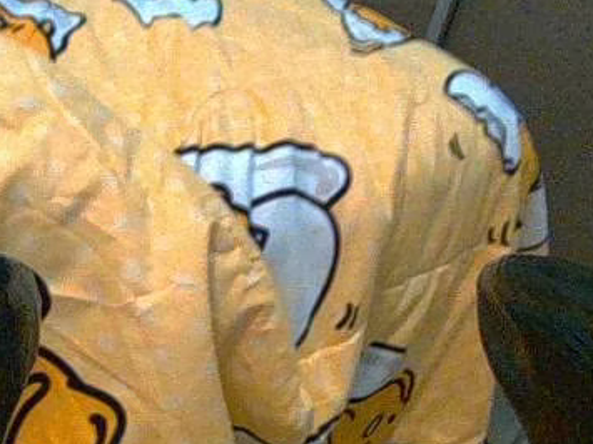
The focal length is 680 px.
Of the two, the spot at pixel column 570, row 289 and the spot at pixel column 390, row 306, which one is farther back?
spot at pixel column 390, row 306
From this vantage point, how far off is the spot at pixel column 441, row 414? In centimeters, please. Roughly is fine. Leave out the unit.
74
Can you tell how far the spot at pixel column 97, row 276 is from the camera? In centimeters, please. Roughly is fine. Leave out the unit.
36
what is distance of the spot at pixel column 17, row 441 to the camera
In centimeters, please. Roughly is fine. Leave out the unit.
37
Need depth of the spot at pixel column 184, row 234 from the camera. In centimeters, please. Roughly is fine. Leave out the unit.
38
How far away from the viewer does the spot at pixel column 57, row 414 sit? In centimeters, please. Roughly is fine. Leave out the unit.
37
